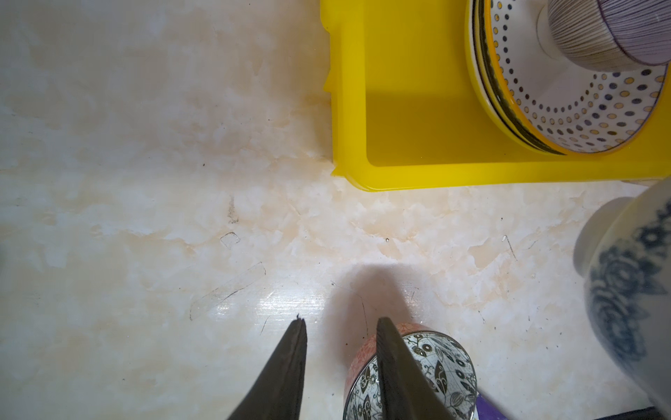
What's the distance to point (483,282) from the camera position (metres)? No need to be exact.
0.26 m.
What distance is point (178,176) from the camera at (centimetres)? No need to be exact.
19 cm.
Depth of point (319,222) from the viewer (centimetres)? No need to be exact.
21 cm.
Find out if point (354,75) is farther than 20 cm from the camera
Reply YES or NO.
NO.
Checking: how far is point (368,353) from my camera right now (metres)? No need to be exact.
0.19 m.
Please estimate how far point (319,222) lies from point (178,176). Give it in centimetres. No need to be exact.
12 cm.
